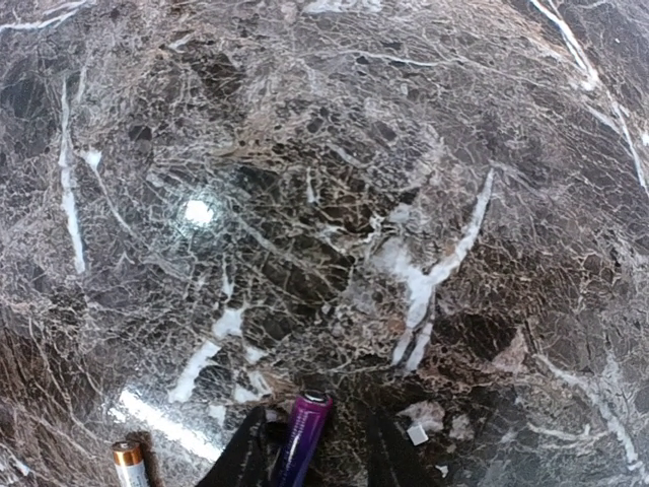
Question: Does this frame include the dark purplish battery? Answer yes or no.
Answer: Yes.

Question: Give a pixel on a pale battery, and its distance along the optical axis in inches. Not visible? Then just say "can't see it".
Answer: (x=128, y=465), 3 inches

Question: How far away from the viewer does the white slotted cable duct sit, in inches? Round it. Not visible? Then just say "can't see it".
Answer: can't see it

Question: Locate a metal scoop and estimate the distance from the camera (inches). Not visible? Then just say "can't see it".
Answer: can't see it

